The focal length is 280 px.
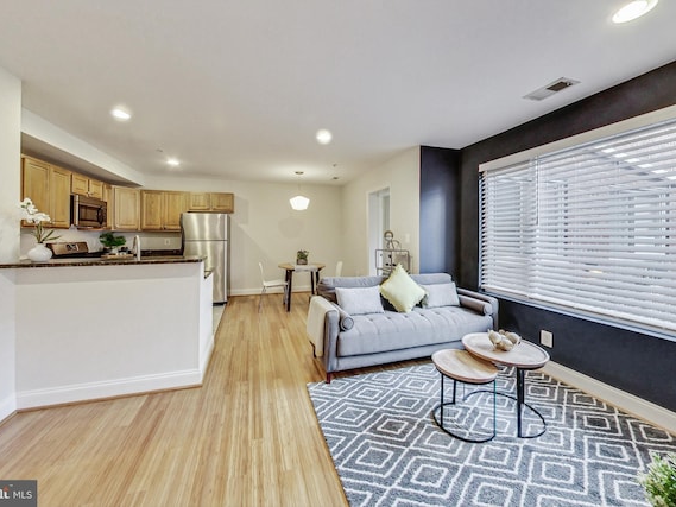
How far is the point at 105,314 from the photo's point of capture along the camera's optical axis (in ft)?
7.38

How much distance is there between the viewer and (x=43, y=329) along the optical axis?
6.98ft

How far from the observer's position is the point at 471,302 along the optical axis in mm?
3222

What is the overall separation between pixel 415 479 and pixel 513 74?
111 inches

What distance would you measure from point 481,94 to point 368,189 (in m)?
2.86

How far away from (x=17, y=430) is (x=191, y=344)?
3.69ft

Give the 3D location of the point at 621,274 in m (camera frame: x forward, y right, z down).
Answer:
(2.30, 2.29, 0.17)

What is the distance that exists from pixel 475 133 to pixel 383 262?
2.35 metres

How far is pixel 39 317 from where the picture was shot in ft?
6.95

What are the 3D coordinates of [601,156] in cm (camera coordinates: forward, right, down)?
(243, 225, -83)

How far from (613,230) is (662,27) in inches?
53.8

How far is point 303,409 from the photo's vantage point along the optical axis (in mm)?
2166

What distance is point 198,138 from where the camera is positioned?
3476 millimetres

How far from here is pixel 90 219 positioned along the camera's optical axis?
3918mm

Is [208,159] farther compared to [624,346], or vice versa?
[208,159]

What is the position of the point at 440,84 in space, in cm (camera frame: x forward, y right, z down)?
(230, 83, -137)

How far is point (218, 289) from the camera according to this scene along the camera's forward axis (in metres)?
5.24

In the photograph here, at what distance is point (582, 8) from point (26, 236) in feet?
17.6

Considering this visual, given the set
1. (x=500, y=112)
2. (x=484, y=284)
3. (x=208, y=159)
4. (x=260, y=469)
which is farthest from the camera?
(x=208, y=159)

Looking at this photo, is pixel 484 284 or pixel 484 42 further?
pixel 484 284

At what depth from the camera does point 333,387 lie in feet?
8.12

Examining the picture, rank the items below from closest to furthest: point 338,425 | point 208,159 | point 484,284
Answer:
point 338,425 < point 484,284 < point 208,159

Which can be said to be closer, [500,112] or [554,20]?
[554,20]
